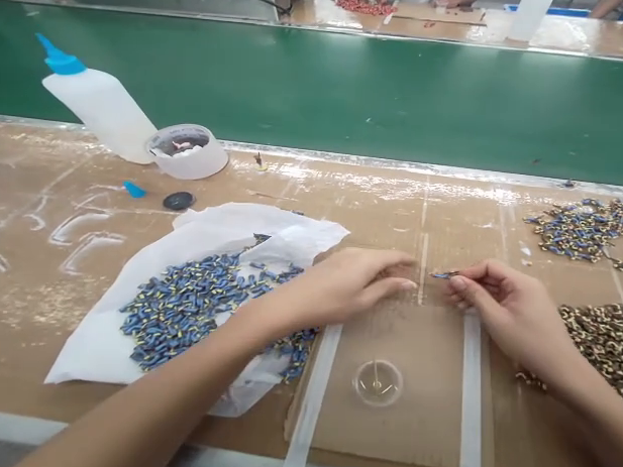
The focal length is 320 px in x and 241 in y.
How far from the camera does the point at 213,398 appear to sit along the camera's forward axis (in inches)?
11.13

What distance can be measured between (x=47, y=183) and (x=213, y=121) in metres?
0.837

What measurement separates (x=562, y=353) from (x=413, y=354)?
5.15 inches

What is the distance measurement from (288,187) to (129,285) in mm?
215

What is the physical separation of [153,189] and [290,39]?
791 mm

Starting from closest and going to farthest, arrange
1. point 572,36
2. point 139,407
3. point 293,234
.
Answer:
point 139,407 → point 293,234 → point 572,36

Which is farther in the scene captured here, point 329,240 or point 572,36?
point 572,36

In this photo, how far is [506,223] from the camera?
37.6 cm

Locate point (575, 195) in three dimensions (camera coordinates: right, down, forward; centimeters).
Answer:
(37.0, -6.5, 38.2)

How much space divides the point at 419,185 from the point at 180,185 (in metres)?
0.326

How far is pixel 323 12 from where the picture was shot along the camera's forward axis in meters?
2.068

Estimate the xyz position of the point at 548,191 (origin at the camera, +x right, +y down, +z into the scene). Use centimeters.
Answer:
(33.7, -7.4, 39.4)

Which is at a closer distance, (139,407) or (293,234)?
(139,407)

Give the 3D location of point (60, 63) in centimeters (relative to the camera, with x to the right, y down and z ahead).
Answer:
(-25.5, -23.4, 35.0)

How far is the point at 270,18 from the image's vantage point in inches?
30.86

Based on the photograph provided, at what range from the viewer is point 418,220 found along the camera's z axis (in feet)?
1.294

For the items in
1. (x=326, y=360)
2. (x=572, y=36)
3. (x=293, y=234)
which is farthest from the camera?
(x=572, y=36)

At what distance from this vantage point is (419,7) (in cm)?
80.1

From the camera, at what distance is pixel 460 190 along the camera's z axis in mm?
412

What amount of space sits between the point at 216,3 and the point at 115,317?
101.2 cm

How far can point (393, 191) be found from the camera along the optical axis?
42.5 centimetres

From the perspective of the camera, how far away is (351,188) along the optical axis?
435mm
